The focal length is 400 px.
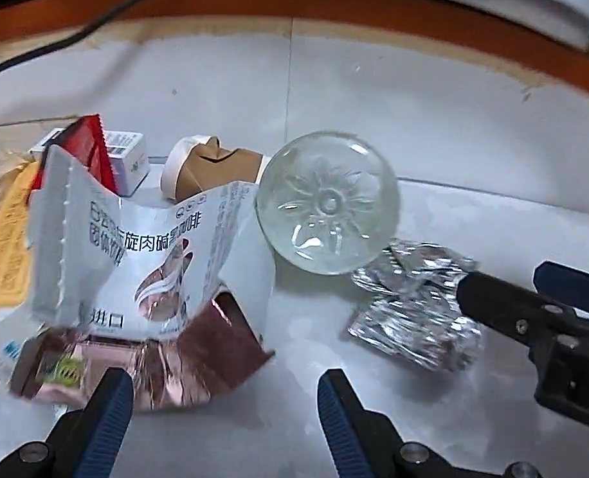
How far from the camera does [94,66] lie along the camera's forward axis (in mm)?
258

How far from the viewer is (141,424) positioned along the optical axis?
0.561 feet

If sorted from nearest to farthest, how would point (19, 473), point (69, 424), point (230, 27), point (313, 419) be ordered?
point (19, 473) → point (69, 424) → point (313, 419) → point (230, 27)

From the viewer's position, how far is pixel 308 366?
21.1 cm

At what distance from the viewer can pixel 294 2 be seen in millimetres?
236

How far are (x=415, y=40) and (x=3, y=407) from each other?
0.350 metres

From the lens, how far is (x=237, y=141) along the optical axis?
305 millimetres

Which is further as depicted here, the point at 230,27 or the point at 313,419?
the point at 230,27

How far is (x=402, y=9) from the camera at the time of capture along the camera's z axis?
23.4cm

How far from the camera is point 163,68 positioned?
0.264 m

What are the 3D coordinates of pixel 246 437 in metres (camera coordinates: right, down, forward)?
(-0.021, 0.097, 0.175)

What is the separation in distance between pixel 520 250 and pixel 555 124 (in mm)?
116

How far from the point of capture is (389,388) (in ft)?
0.674

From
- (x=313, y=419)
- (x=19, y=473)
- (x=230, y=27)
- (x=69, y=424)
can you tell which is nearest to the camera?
(x=19, y=473)

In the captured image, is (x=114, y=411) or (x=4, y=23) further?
(x=4, y=23)

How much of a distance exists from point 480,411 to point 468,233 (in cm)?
16.3

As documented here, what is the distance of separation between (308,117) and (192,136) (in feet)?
0.287

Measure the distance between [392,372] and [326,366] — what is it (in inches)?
1.55

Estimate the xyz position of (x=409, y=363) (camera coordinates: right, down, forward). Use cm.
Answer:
(7.0, 7.1, 21.9)

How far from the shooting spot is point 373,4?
0.765 ft

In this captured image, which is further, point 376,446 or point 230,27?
point 230,27

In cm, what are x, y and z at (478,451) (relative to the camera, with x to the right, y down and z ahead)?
(10.7, 11.2, 17.9)
